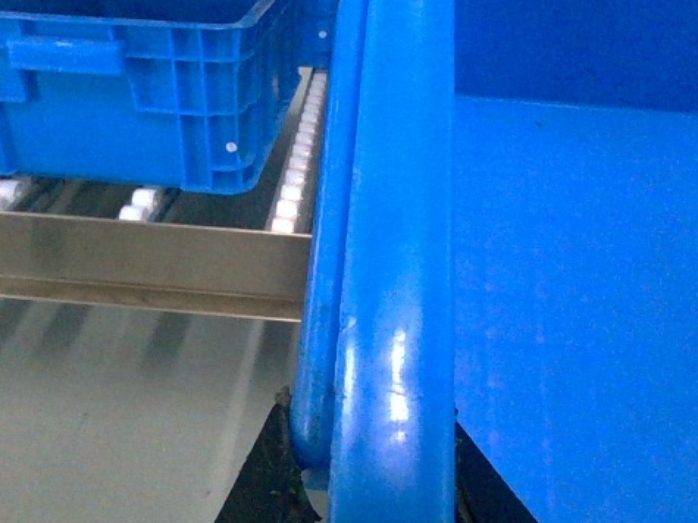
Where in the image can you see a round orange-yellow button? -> I can't spot any round orange-yellow button.
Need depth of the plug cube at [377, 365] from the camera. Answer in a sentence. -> No plug cube in view, so I can't say.
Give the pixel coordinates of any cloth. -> I can't find the cloth in this picture.
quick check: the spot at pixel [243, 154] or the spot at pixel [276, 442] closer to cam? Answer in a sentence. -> Pretty sure it's the spot at pixel [276, 442].
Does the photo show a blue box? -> yes
